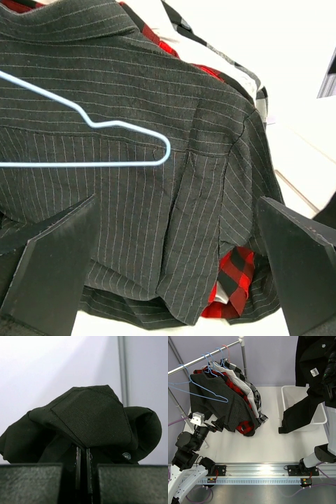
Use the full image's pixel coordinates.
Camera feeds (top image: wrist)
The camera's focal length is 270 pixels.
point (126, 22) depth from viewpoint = 24.2 centimetres.
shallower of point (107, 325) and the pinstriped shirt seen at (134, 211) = The pinstriped shirt seen at (134, 211).
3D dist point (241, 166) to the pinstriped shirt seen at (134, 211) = 13.6 centimetres.
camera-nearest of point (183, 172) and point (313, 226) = Point (313, 226).
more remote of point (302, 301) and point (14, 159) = Point (14, 159).
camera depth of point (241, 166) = 30.3 centimetres.
